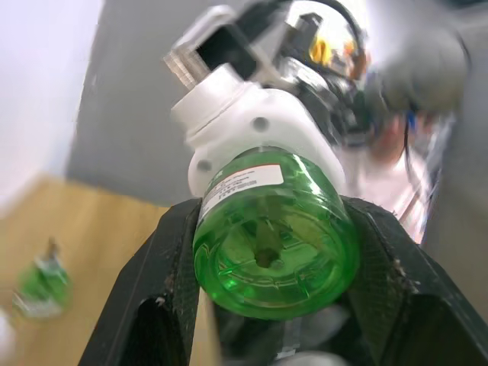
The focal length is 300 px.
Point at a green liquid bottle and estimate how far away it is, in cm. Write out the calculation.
Location: (277, 252)
Endpoints: (195, 234), (355, 234)
Apparent span = 355 - 195 = 160 px
Actual span ~ 4.0 cm
Distance = focal length * actual span / apparent span = 300 * 4.0 / 160 = 7.5 cm
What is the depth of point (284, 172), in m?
0.080
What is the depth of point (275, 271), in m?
0.082
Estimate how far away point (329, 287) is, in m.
0.081
